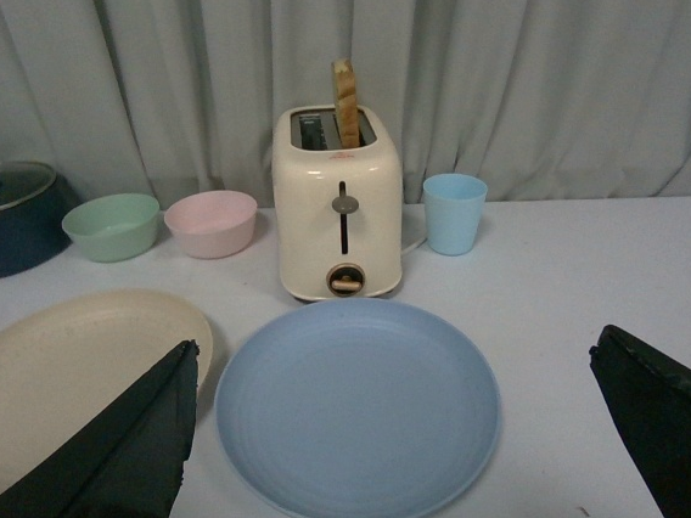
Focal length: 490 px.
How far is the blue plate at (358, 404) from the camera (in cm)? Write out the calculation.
True span ≈ 22.1 cm
Opposite edges: (215, 409), (500, 409)
Span in pixels = 500 − 215 = 285 px
Distance = focal length × true span ÷ span in pixels = 490 × 22.1 ÷ 285 = 38.0 cm
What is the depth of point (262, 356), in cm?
43.6
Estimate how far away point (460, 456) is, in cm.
35.1
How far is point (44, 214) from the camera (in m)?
0.598
